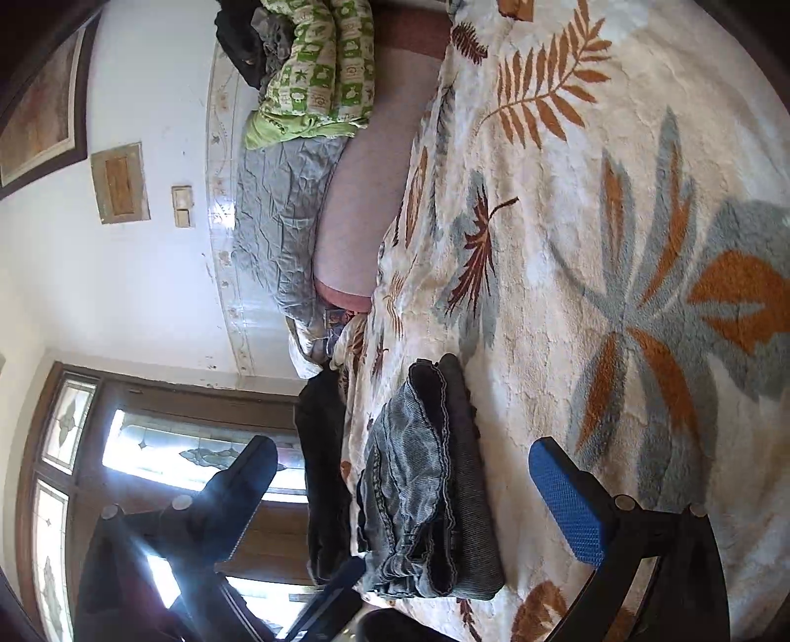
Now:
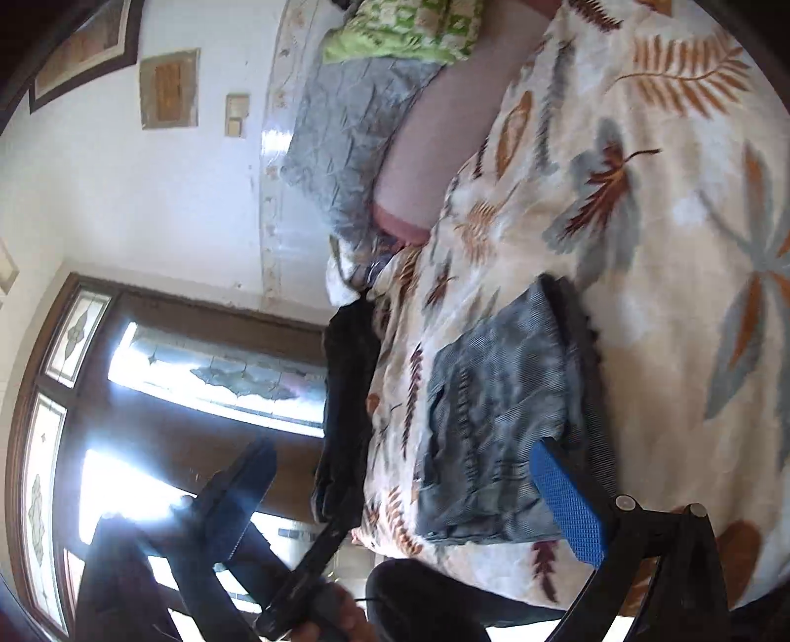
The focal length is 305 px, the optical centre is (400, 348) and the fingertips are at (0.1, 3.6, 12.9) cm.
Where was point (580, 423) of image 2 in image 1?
[449, 504]
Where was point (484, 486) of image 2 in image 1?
[396, 552]
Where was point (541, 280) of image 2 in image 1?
[413, 370]
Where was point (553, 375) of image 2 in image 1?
[432, 456]
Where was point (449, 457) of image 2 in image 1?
[373, 527]
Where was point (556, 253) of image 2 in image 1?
[444, 327]
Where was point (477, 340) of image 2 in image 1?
[380, 424]
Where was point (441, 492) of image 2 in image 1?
[373, 557]
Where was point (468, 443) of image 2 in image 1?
[384, 516]
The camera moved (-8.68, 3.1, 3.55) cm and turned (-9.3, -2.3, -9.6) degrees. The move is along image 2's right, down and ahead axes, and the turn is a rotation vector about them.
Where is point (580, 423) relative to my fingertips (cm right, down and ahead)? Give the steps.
Match in image 1: (449, 504)
Lens distortion: too large to triangulate
Estimated depth ≈ 16.4 cm
Right of the camera ≈ 11.4 cm
Down from the camera ≈ 4.8 cm
From the fingertips = (right, down, depth) - fingertips = (11.4, 4.8, 16.4) - (0.1, 3.6, 12.9) = (11.3, 1.2, 3.5) cm
Would the fingertips close on that exact spot? no
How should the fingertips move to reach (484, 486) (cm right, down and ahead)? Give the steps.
Match in image 1: (396, 552)
Lens distortion: too large to triangulate
Estimated depth ≈ 21.8 cm
Right of the camera ≈ 6.7 cm
Down from the camera ≈ 10.9 cm
From the fingertips = (right, down, depth) - fingertips = (6.7, 10.9, 21.8) - (0.1, 3.6, 12.9) = (6.6, 7.3, 8.9) cm
Would the fingertips close on that exact spot? no
